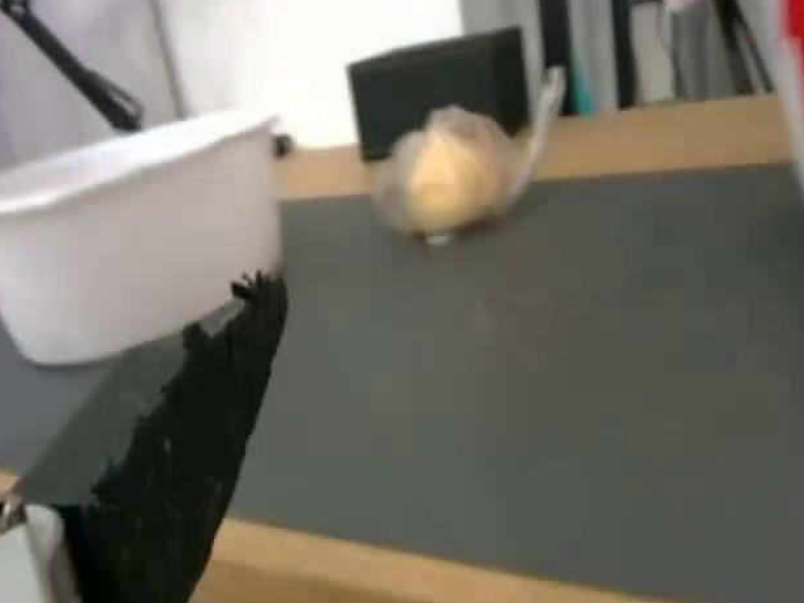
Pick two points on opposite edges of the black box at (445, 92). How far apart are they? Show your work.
Real size ~ 21.8 cm
Edge pixels: (355, 110), (524, 77)
Size in pixels = sqrt((524 - 355)**2 + (110 - 77)**2) = 172 px
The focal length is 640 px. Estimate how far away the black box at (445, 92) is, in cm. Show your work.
Distance = focal length * real size / size in pixels = 640 * 21.8 / 172 = 81.1 cm
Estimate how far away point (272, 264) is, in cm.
49.1
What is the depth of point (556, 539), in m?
0.237
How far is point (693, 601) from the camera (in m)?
0.206
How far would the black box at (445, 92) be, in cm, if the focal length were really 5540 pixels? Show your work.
Distance = focal length * real size / size in pixels = 5540 * 21.8 / 172 = 702.2 cm
